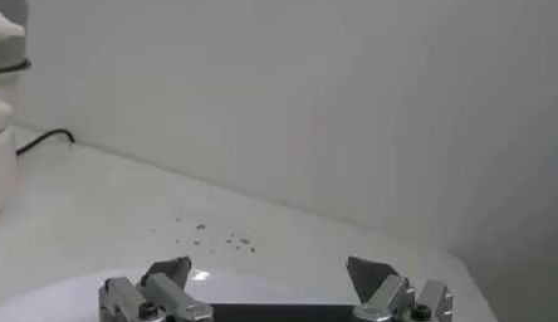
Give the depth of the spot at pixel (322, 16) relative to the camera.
568 mm.
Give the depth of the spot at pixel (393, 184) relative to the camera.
601 mm.
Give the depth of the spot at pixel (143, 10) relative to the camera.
606 mm.
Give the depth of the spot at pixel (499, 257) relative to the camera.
600 mm.
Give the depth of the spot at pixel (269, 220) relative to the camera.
559 mm.
